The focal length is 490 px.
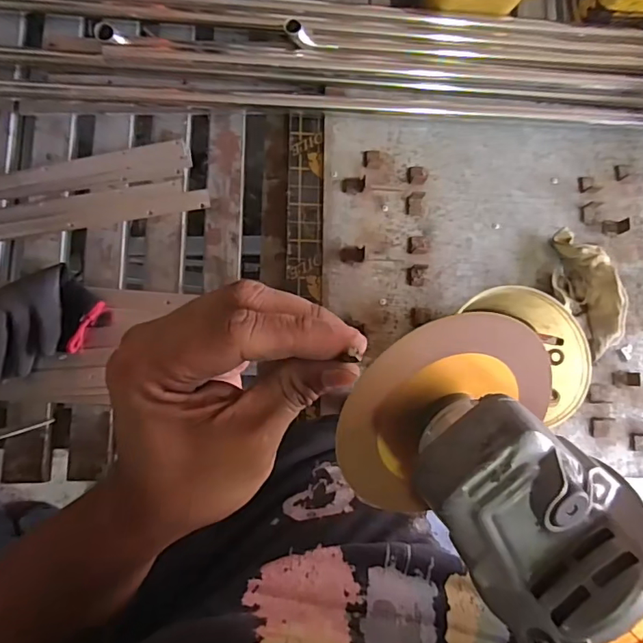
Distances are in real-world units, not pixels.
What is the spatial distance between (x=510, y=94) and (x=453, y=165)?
0.461 ft

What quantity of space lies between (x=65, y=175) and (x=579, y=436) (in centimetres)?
77.6

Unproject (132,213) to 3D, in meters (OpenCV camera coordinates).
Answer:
(-0.251, -0.145, 0.671)

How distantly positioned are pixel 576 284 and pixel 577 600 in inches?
22.95

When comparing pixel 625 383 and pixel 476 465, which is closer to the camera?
pixel 476 465

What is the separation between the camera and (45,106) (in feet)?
2.276

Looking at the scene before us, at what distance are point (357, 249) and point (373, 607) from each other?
1.504 feet

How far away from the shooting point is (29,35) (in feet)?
2.266

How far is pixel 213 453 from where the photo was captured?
0.214m

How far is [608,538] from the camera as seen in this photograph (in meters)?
0.168

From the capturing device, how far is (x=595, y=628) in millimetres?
160

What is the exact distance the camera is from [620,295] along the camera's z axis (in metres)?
0.629

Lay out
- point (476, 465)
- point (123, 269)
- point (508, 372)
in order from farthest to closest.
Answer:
1. point (123, 269)
2. point (508, 372)
3. point (476, 465)

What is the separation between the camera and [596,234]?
2.276 feet

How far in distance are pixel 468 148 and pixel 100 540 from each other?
651mm

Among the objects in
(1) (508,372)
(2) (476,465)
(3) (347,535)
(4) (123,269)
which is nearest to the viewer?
(2) (476,465)

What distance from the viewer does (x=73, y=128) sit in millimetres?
683

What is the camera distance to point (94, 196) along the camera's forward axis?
26.57 inches

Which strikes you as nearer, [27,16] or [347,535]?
[347,535]

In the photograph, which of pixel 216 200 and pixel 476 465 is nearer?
pixel 476 465

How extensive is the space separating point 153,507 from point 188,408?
0.181 ft

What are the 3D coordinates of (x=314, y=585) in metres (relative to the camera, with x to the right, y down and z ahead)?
(-0.004, 0.156, 0.291)

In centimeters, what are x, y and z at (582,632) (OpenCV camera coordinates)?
(8.7, 10.4, 16.1)
